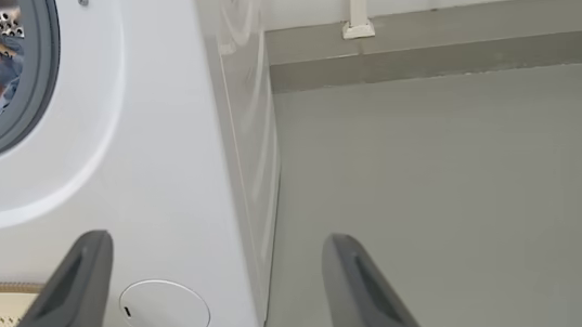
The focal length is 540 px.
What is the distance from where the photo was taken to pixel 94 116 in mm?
471

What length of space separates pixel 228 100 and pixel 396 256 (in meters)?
0.375

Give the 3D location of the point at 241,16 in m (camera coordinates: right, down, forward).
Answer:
(-0.056, -0.165, 0.595)

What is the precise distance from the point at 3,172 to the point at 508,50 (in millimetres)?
1069

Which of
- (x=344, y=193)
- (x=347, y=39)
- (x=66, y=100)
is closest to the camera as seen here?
(x=66, y=100)

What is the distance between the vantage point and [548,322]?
2.100 ft

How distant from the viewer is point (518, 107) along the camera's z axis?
108.6 centimetres

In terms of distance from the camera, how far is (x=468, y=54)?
1.228m

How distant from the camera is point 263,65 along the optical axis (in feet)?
2.543

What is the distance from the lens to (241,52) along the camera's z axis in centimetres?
58.2

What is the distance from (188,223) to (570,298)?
45.6 cm

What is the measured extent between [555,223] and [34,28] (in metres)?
0.707

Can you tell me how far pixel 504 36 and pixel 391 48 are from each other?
230 mm

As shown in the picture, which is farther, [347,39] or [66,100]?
[347,39]

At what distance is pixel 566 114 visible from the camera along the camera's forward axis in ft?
3.421

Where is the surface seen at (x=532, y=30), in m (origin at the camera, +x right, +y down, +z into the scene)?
(0.508, -0.283, 1.220)

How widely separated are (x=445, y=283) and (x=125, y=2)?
52.0 cm

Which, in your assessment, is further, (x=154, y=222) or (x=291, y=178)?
(x=291, y=178)

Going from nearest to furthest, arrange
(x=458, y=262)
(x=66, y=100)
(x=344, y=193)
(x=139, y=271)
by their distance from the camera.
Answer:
(x=66, y=100) → (x=139, y=271) → (x=458, y=262) → (x=344, y=193)

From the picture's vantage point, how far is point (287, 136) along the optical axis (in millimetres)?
1077

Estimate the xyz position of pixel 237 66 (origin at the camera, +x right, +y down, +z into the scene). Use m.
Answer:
(-0.056, -0.103, 0.563)

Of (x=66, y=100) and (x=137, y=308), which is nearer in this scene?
(x=66, y=100)

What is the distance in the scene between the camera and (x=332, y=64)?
1211mm
